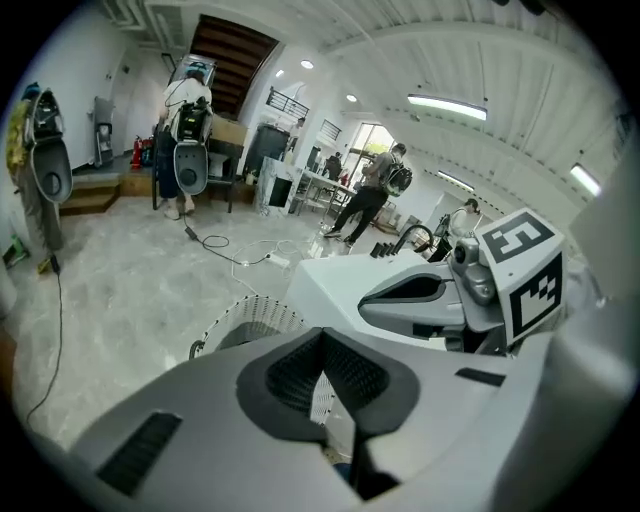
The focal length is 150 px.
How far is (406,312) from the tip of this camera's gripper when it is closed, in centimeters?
6.7

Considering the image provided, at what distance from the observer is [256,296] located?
50.5cm

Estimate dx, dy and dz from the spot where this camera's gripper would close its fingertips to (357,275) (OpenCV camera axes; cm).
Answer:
(14.2, 3.0, 49.7)

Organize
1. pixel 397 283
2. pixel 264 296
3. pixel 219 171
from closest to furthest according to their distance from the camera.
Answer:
1. pixel 397 283
2. pixel 264 296
3. pixel 219 171

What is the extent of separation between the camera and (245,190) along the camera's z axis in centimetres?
219.3

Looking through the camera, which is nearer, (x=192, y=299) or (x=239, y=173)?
(x=192, y=299)

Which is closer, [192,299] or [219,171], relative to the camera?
[192,299]

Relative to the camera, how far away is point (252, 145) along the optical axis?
2.13m

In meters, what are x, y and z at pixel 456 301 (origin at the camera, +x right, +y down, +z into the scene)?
(0.118, 0.040, 0.102)

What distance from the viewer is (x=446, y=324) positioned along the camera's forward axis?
9.5cm

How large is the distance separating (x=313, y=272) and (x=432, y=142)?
15.531 ft

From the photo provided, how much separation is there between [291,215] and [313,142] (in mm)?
1353

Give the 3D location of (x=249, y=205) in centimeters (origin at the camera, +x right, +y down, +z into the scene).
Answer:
(-116.8, -81.6, 227.1)

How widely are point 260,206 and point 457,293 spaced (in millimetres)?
2354

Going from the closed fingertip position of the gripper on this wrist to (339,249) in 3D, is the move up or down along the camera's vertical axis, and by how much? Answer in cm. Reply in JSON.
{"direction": "up", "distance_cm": 13.6}

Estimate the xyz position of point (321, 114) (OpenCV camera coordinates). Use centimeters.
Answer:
(1.0, -238.6, 200.3)

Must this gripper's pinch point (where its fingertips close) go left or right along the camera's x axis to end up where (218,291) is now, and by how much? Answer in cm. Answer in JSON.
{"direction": "left", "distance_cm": 67.9}

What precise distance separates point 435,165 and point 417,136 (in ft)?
4.43

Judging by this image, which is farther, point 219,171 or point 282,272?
point 219,171

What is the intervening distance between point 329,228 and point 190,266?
226.7 centimetres

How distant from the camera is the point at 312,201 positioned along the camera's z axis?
122.72 inches

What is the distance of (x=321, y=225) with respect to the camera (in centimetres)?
273.3

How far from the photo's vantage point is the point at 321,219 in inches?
120.29

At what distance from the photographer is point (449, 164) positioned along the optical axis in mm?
3179

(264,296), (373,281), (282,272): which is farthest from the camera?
(282,272)

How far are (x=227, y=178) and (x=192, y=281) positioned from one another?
5.750 ft

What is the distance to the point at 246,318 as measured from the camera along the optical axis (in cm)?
52.5
